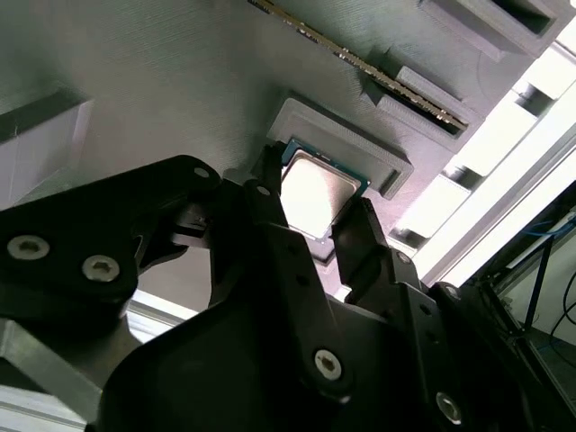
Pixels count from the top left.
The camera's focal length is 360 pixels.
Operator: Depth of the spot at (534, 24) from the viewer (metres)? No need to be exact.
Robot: Around 0.10 m.
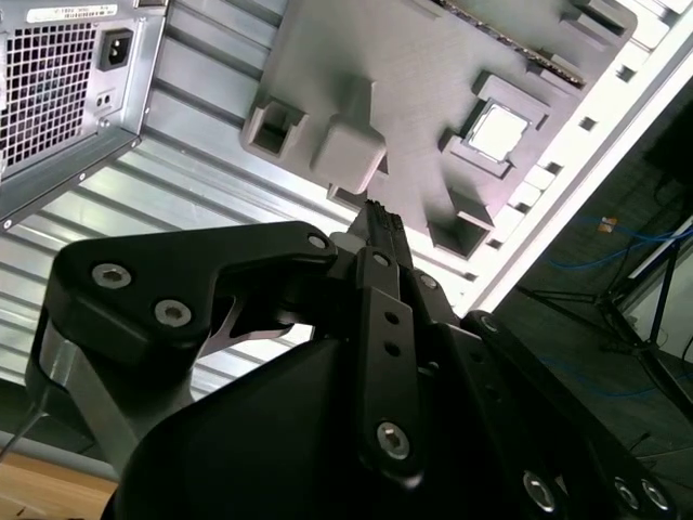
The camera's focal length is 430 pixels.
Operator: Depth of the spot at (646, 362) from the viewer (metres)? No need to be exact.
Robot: Around 1.08 m.
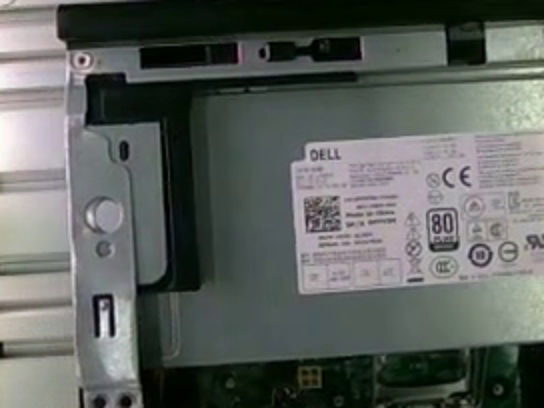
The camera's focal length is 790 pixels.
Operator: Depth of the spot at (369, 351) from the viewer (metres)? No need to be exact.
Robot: Around 0.23 m.
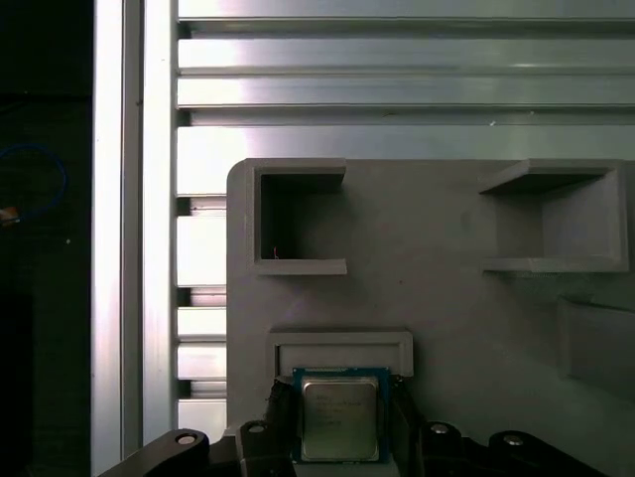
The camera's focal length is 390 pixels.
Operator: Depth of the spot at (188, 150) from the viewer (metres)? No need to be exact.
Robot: Around 0.17 m.
